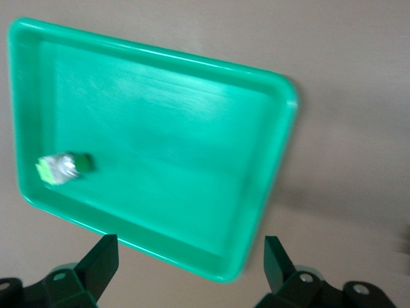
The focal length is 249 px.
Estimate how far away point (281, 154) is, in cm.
26.6
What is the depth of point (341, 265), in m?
0.285
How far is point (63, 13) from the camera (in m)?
0.287
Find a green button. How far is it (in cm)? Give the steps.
Position in the image: (61, 168)
Edge pixels: (38, 173), (92, 162)
Size in pixels = √((92 - 38)² + (173 - 162)²) = 55 px
Actual size ≈ 7.2 cm
Distance from the camera = focal length × actual size / size in pixels = 249 × 7.2 / 55 = 32.6 cm
